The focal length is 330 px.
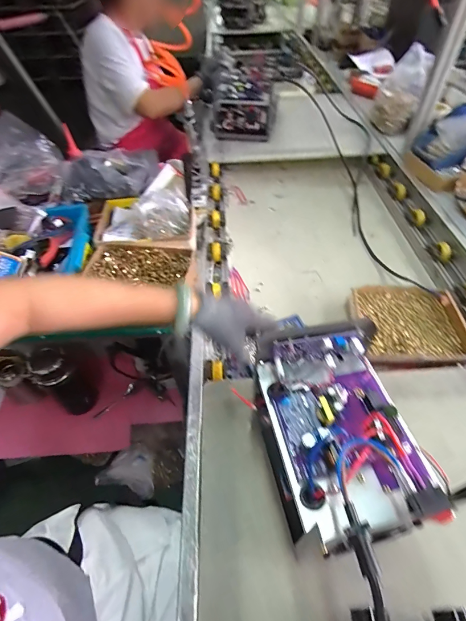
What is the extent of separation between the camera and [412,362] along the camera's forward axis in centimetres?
62.6

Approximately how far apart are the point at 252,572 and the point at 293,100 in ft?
5.107

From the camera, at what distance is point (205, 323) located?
426 mm

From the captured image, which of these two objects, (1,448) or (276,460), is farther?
(1,448)

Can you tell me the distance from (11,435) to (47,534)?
2.137ft

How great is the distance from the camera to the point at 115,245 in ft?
2.433

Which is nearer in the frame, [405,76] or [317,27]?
[405,76]

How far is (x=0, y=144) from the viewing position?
0.769m

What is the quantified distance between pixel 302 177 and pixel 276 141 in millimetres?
173

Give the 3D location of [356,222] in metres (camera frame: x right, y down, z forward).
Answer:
(0.366, -0.260, 0.981)

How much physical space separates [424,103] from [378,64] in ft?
2.303

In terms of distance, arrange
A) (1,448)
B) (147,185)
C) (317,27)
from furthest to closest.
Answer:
(317,27)
(1,448)
(147,185)

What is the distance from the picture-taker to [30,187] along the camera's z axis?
88.3 cm

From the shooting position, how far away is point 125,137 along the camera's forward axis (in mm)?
1312

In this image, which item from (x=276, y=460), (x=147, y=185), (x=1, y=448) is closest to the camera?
(x=276, y=460)

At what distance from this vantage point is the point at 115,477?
1163 millimetres

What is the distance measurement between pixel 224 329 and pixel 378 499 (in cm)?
25.3

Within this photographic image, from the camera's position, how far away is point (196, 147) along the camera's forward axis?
995 mm

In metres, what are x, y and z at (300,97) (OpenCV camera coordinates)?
(0.287, -0.904, 1.412)

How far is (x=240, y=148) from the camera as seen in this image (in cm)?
117.2

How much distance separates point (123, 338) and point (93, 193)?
384mm

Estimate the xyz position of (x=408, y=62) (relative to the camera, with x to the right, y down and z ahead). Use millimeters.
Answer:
(598, -842, 1130)
